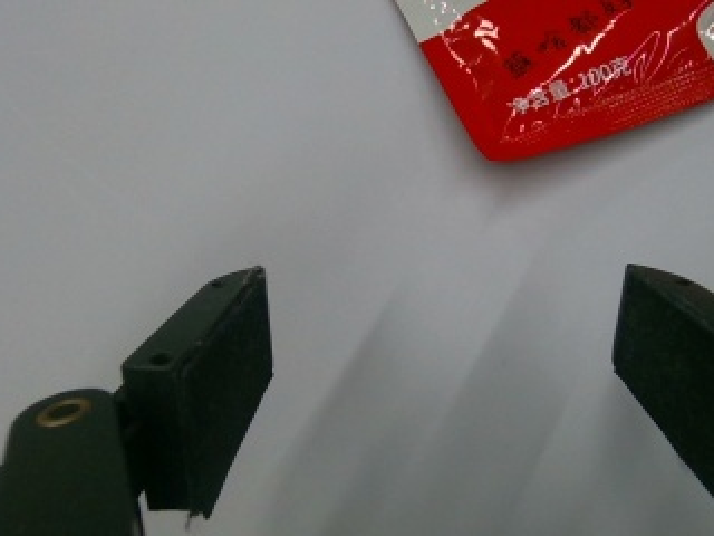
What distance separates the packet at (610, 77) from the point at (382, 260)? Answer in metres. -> 0.088 m.
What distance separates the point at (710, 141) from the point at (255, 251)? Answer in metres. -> 0.142 m.
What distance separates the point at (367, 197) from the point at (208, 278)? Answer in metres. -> 0.056 m.
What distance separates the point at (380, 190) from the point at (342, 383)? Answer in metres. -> 0.061 m.
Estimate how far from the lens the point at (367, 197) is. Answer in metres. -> 0.155 m.
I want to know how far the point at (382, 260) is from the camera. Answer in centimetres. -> 14.4 cm.
